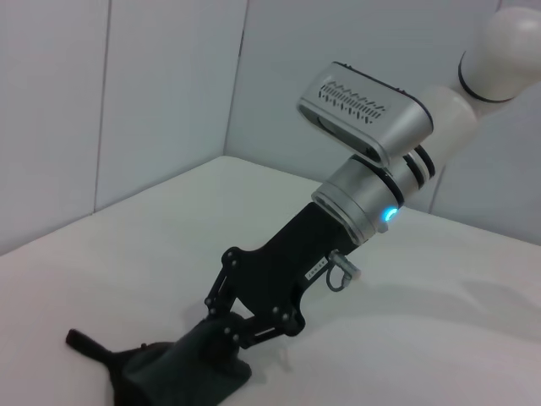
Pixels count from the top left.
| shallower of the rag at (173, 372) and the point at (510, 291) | The rag at (173, 372). |
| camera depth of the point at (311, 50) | 34 inches. |
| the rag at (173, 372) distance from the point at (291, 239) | 5 inches. |
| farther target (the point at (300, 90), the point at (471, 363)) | The point at (300, 90). |
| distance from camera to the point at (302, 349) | 18 inches. |
